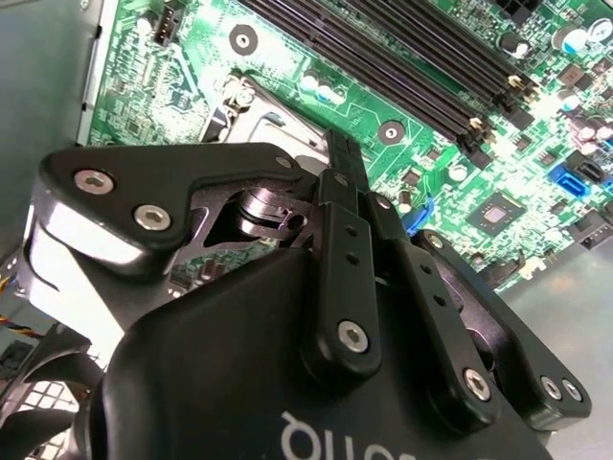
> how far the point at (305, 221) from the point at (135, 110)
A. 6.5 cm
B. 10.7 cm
B. 10.7 cm
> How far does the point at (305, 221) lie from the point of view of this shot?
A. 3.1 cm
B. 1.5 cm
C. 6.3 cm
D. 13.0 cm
D. 13.0 cm
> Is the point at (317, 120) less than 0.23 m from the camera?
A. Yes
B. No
A. Yes
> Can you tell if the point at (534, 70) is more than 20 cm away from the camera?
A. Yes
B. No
B. No
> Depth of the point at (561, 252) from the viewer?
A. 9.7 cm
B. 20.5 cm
B. 20.5 cm
